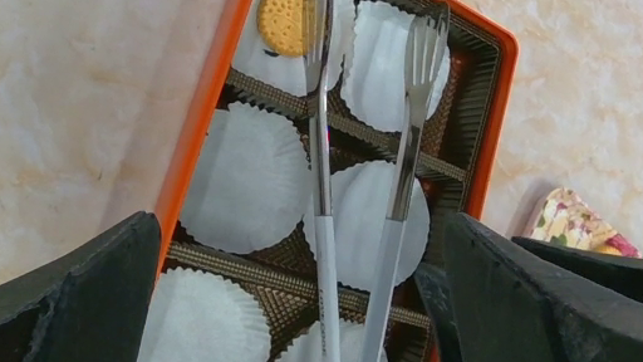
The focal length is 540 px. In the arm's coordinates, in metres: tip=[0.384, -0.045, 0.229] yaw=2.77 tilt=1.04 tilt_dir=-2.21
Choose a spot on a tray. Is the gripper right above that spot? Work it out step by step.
Tray: at (273, 272)
Going straight down, the gripper lands at: (158, 221)
Offset right in the picture: about 0.061 m
Offset up in the picture: about -0.029 m
Picture right, in the arm's axes = (cos(yaw), sin(yaw)) = (cos(2.77), sin(2.77)) = (-0.932, 0.363)
Picture up, in the arm's axes = (-sin(yaw), cos(yaw)) = (-0.363, -0.932)
Move = offset right * picture right + offset up * picture up = 0.061 * (-0.932, 0.363) + (-0.029) * (-0.363, -0.932) = (-0.046, 0.049) m
New position = tip + move = (0.384, -0.045) + (-0.046, 0.049) = (0.338, 0.004) m
Length of the move = sqrt((-0.046)^2 + 0.049^2) = 0.067 m
Lined up (within 0.02 m)? 0.067 >= 0.02, so no
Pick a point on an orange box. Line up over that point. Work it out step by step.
Orange box: at (465, 131)
Going straight down, the gripper lands at: (158, 221)
Offset right in the picture: about 0.215 m
Offset up in the picture: about 0.068 m
Picture right, in the arm's axes = (cos(yaw), sin(yaw)) = (cos(2.77), sin(2.77)) = (-0.932, 0.363)
Picture up, in the arm's axes = (-sin(yaw), cos(yaw)) = (-0.363, -0.932)
Move = offset right * picture right + offset up * picture up = 0.215 * (-0.932, 0.363) + 0.068 * (-0.363, -0.932) = (-0.225, 0.015) m
New position = tip + move = (0.384, -0.045) + (-0.225, 0.015) = (0.159, -0.030) m
Length of the move = sqrt((-0.225)^2 + 0.015^2) = 0.225 m
Already lined up (within 0.02 m)? 0.225 >= 0.02, so no
